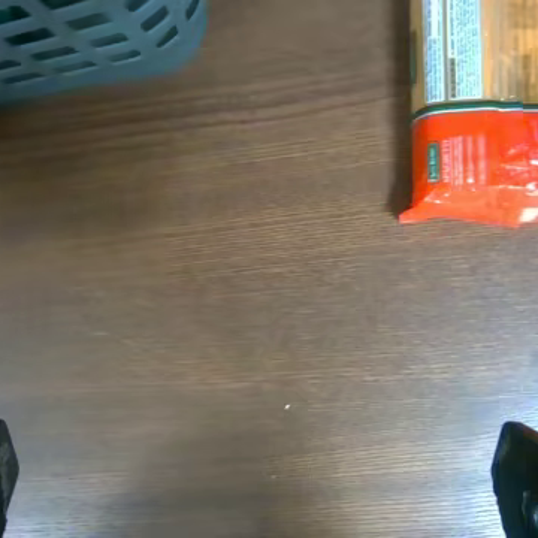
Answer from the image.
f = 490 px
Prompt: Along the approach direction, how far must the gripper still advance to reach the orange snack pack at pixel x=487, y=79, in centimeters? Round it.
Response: 23 cm.

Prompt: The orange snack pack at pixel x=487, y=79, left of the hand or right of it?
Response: Right.

